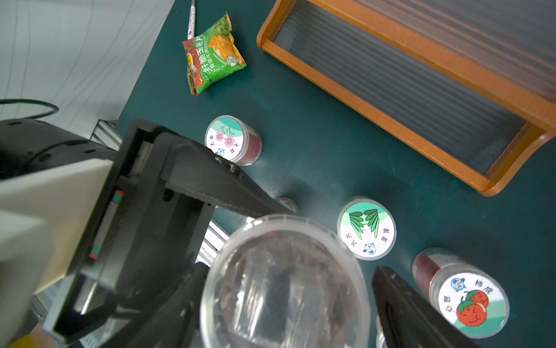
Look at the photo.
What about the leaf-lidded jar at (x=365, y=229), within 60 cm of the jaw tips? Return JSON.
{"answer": true}
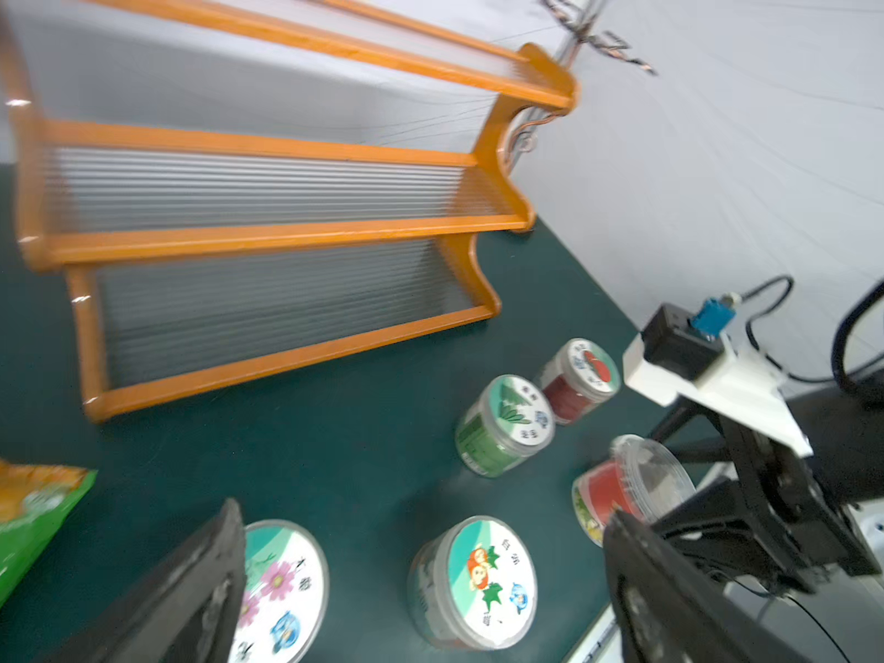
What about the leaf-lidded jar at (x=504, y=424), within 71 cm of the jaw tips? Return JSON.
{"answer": true}
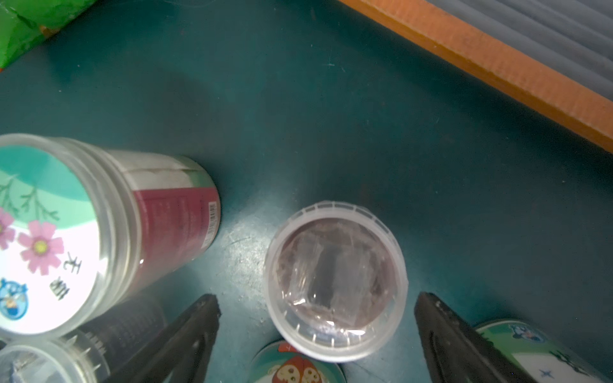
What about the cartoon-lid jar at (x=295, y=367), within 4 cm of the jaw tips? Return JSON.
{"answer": false}
